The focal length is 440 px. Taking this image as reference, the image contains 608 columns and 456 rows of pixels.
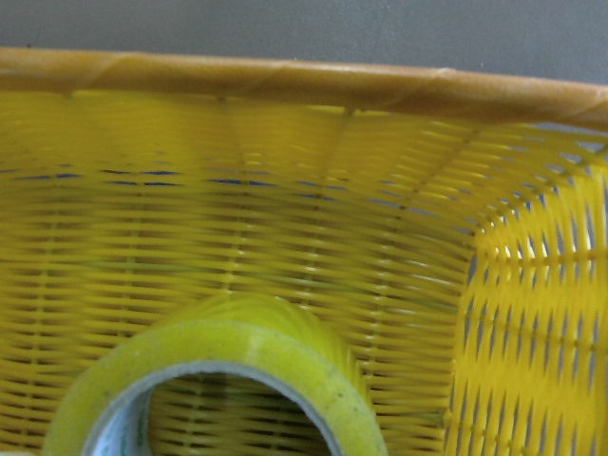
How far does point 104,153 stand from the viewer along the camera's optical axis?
163 mm

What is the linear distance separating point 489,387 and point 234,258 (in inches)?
4.30

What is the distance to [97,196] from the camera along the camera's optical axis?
18.2 cm

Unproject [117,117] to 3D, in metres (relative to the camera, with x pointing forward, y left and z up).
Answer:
(0.140, 0.060, 0.035)

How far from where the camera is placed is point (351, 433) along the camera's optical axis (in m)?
0.128

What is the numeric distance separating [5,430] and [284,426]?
0.117 meters

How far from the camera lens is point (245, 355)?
127mm

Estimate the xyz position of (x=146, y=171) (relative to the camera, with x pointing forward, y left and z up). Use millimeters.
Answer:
(175, 63, 22)

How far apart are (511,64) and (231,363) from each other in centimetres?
16.6

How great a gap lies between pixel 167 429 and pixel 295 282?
0.261 feet

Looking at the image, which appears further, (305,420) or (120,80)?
(305,420)

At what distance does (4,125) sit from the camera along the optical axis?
0.147 meters

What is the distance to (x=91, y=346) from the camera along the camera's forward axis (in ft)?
0.597

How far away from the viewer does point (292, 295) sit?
0.587 ft

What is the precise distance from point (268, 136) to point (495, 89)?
70mm

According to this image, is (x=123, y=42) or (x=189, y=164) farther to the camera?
(x=123, y=42)

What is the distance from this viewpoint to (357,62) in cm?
19.0

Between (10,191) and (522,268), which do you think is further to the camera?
(10,191)

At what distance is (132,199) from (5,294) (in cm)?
6.7

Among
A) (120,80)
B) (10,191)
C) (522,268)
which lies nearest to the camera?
(120,80)

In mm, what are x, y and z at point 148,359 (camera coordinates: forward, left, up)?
(128, 46, -39)

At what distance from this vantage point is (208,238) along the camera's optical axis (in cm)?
18.0

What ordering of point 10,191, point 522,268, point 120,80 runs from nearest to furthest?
point 120,80 < point 522,268 < point 10,191
